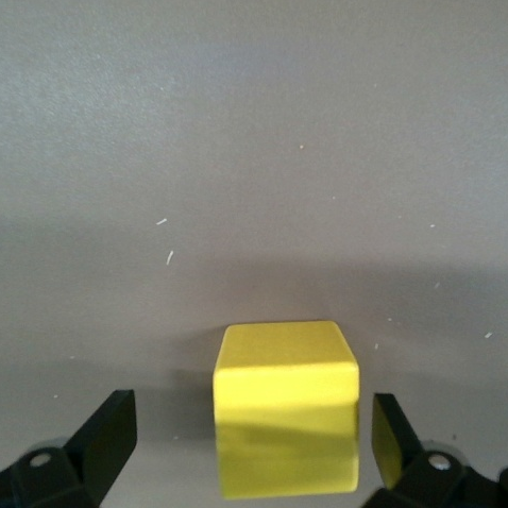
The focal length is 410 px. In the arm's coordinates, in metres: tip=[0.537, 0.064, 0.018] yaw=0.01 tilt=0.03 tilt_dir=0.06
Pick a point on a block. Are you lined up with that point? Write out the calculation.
Block: pixel (285, 408)
Going straight down, the gripper lands at: (258, 404)
Offset right in the image: about 0.009 m
Offset up in the image: about 0.012 m
Image right, in the arm's axes = (cos(yaw), sin(yaw)) = (cos(0.01), sin(0.01)) = (1.000, 0.010)
Image up, in the arm's axes = (-sin(yaw), cos(yaw)) = (-0.010, 1.000)
Move = offset right * image right + offset up * image up = 0.009 * (1.000, 0.010) + 0.012 * (-0.010, 1.000) = (0.009, 0.012) m
Target = tip + move = (0.537, 0.064) + (0.009, 0.012) = (0.546, 0.076) m
Length of the move = sqrt(0.009^2 + 0.012^2) = 0.015 m
Lined up (within 0.02 m)? 0.015 < 0.02, so yes
